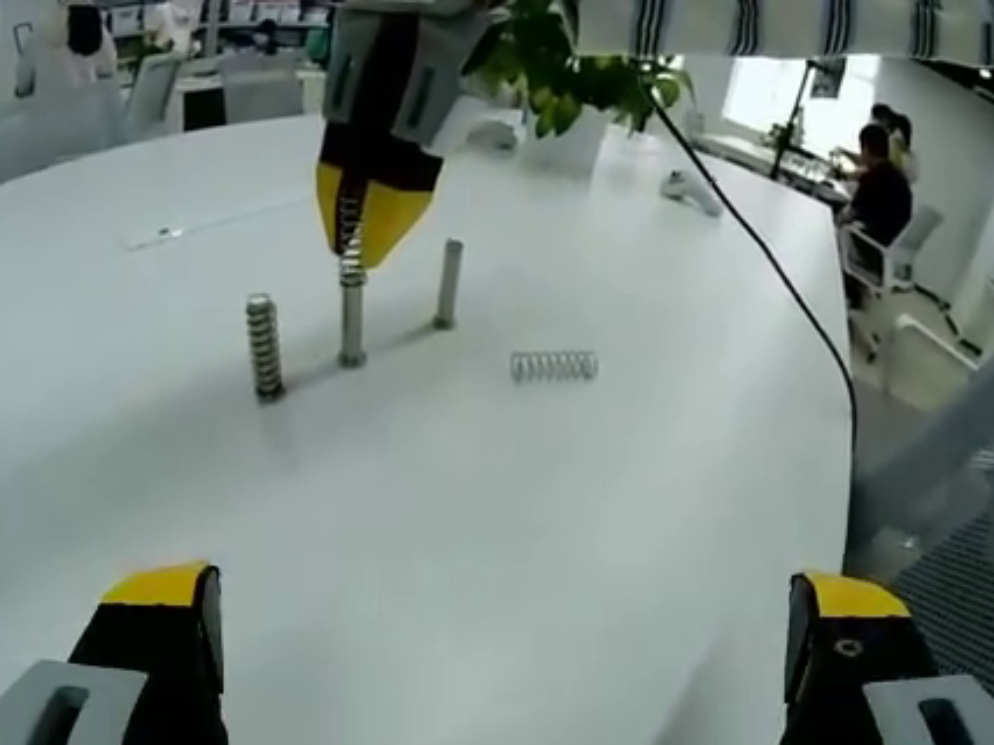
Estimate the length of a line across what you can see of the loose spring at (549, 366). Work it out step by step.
Real span ≈ 5.5 cm
Endpoints: (510, 368), (596, 364)
Apparent span = √((596 − 510)² + (368 − 364)²) = 86 px
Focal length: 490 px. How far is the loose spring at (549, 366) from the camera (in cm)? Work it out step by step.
Depth = focal length × real span ÷ apparent span = 490 × 5.5 ÷ 86 = 31.3 cm
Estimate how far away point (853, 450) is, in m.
0.301
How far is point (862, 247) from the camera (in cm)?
203.1
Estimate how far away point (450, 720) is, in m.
0.126
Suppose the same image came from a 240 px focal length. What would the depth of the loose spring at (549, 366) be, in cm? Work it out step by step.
Depth = focal length × real span ÷ apparent span = 240 × 5.5 ÷ 86 = 15.3 cm
